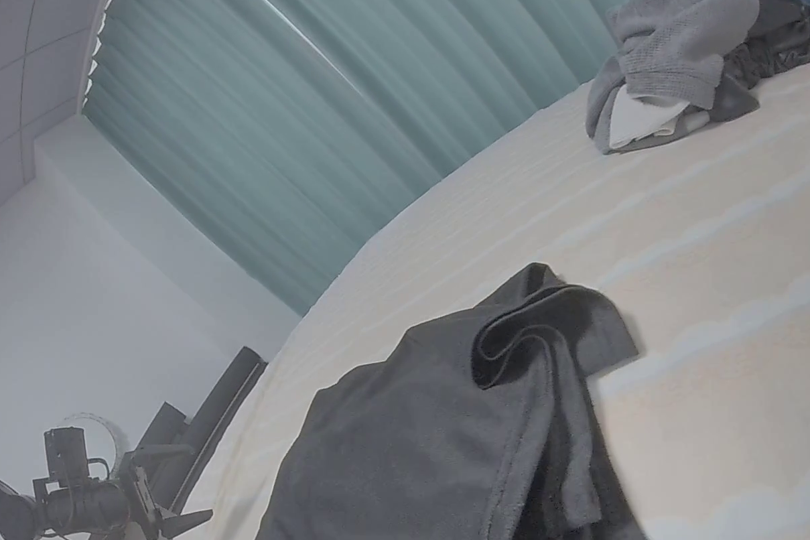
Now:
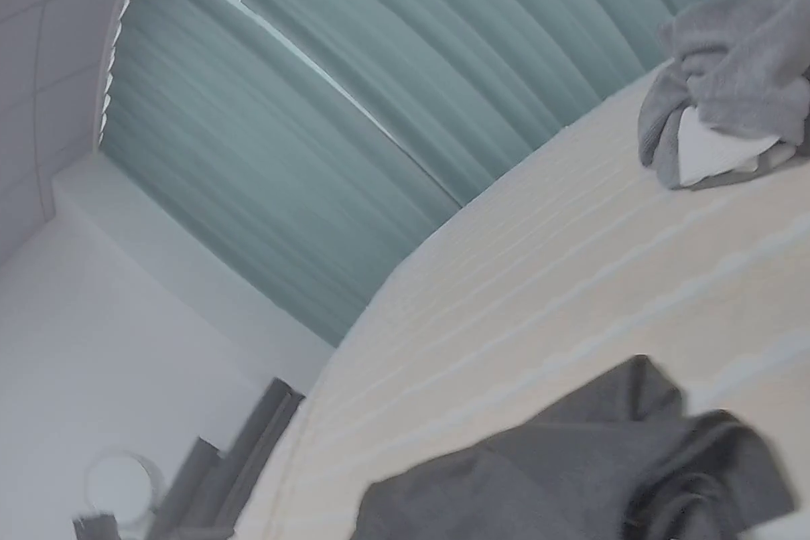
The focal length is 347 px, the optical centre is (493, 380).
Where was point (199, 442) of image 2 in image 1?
[166, 407]
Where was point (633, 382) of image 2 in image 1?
[530, 282]
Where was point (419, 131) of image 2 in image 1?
[403, 106]
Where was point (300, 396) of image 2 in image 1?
[266, 363]
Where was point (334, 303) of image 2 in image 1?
[308, 277]
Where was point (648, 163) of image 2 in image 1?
[592, 134]
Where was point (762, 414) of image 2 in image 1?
[625, 297]
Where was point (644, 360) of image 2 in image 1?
[542, 266]
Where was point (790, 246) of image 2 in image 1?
[681, 184]
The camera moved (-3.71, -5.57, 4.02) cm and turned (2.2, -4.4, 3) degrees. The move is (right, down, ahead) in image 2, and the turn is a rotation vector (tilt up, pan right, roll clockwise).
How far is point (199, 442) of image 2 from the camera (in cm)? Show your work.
In image 1: (166, 407)
Lens distortion: too large to triangulate
Depth by eye ≈ 173.0 cm
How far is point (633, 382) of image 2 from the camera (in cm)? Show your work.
In image 1: (530, 282)
Lens distortion: small
Corrected for the turn = (530, 282) rotated by (-2.2, 4.4, -3) degrees = (552, 293)
Shift in y = 293 − 382 = -89 px
Pixels from centre = 293 − 380 = -87 px
Depth = (focal length × move down − pixels from centre × move ahead) / shift = (347 × (-5.57) − (-87) × 4.02) / (-89) = (-1932.79 − (-349.74)) / (-89) = -1583.05 / (-89) = 17.8 cm
